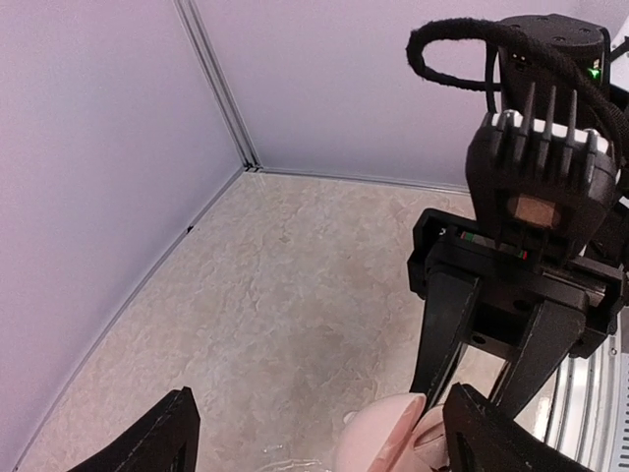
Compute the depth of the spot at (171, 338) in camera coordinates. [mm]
Looks like 520 mm.
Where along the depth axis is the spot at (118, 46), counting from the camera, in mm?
Estimated at 518 mm.
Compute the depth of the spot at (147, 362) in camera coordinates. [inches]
It's about 19.5 in away.
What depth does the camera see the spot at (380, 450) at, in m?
Close to 0.091 m.
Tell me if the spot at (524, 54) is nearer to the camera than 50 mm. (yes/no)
No.
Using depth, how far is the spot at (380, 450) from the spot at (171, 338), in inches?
Just about 20.1 in.
